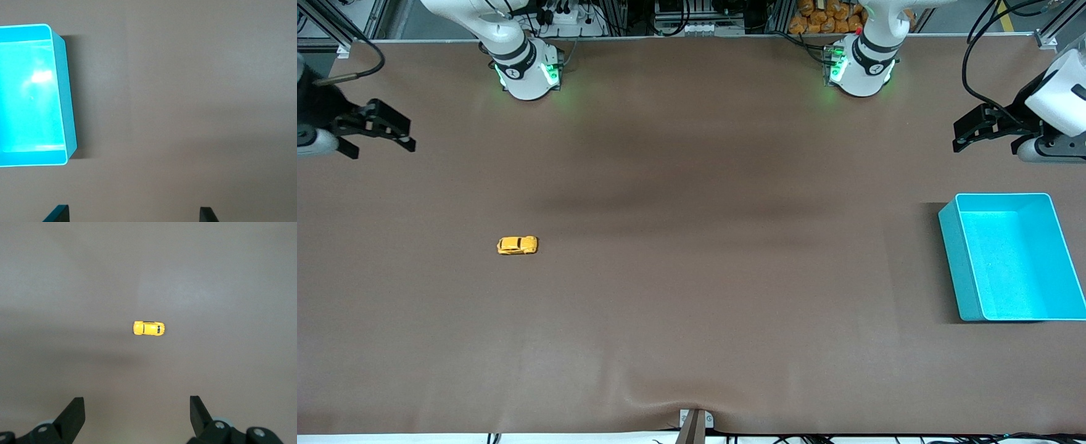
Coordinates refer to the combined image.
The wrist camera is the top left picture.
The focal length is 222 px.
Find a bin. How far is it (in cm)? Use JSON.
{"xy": [19, 94], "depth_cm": 60.5}
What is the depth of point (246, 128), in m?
0.614
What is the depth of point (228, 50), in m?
0.570
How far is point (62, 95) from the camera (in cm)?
53.8
